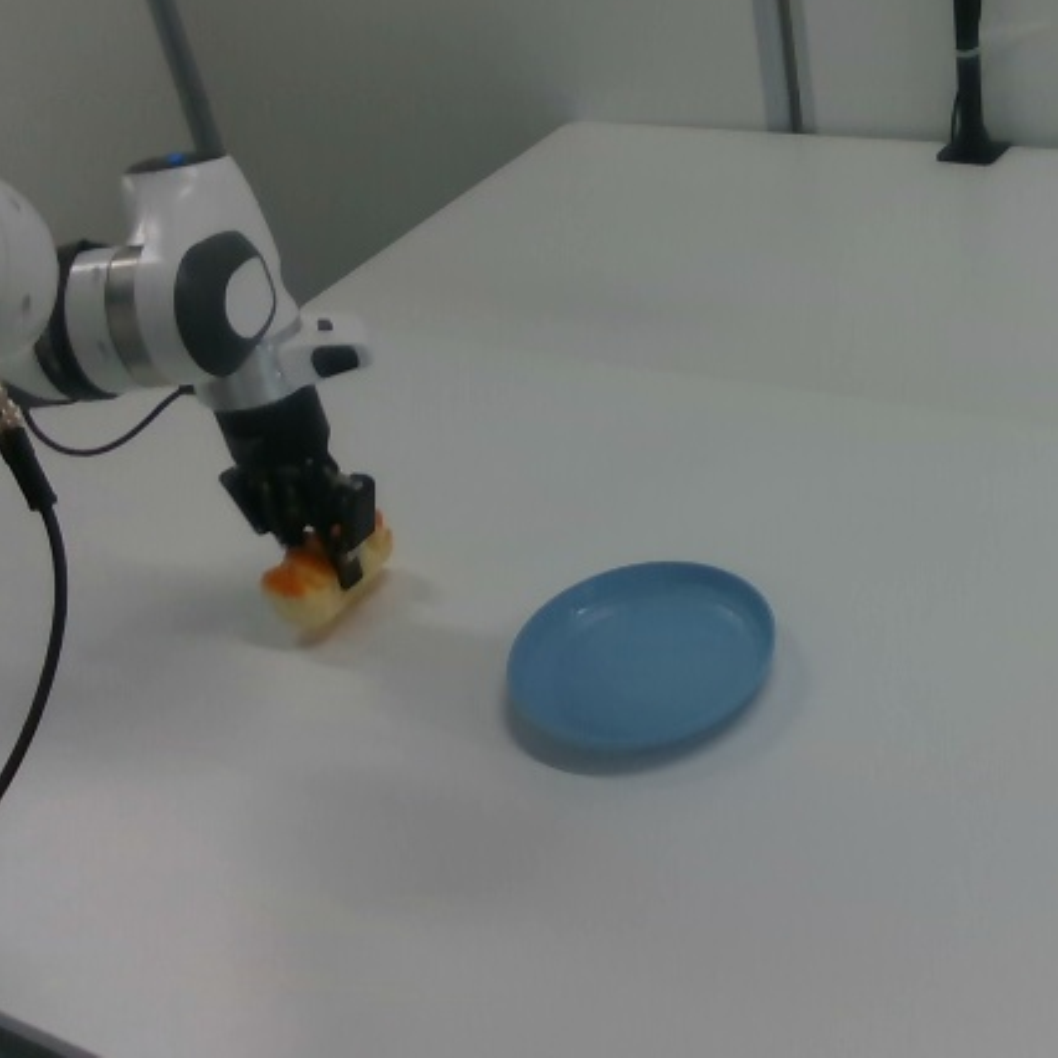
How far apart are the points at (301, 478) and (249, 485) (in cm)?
7.3
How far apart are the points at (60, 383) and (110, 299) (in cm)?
7.2
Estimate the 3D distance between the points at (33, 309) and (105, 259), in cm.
22.2
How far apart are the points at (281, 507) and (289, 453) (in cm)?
8.7
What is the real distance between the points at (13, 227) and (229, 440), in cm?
39.2
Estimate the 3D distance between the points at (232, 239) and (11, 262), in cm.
27.9
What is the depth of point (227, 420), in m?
1.107
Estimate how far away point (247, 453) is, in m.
1.119
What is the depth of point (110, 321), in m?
0.955
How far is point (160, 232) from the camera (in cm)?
98.1
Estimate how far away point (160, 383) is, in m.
0.990
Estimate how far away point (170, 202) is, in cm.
99.6
